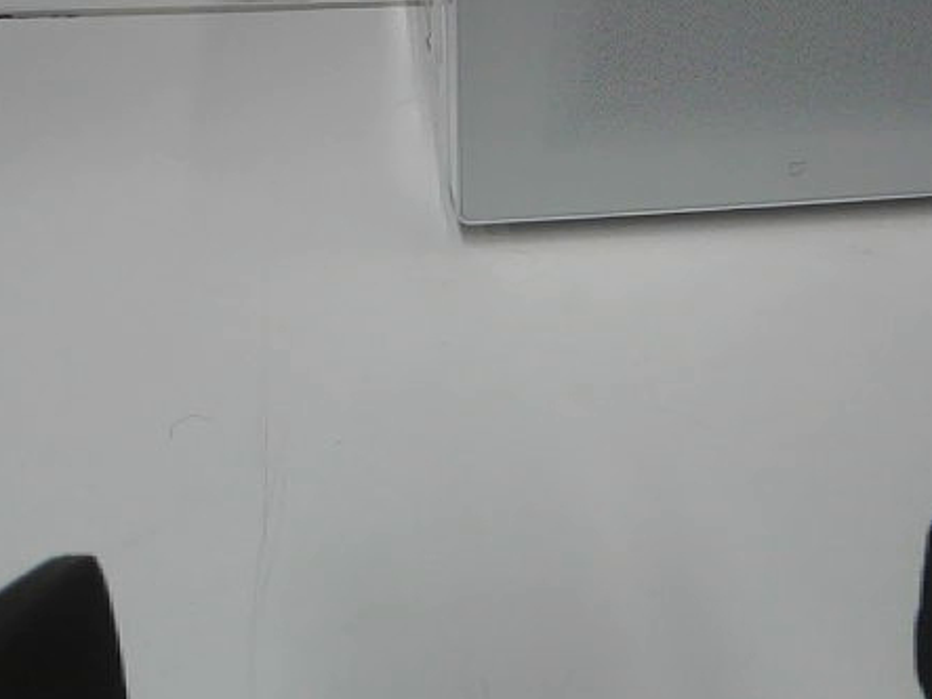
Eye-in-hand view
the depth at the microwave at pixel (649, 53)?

47.8 cm

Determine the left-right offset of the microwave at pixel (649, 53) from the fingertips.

right: 6.4 cm

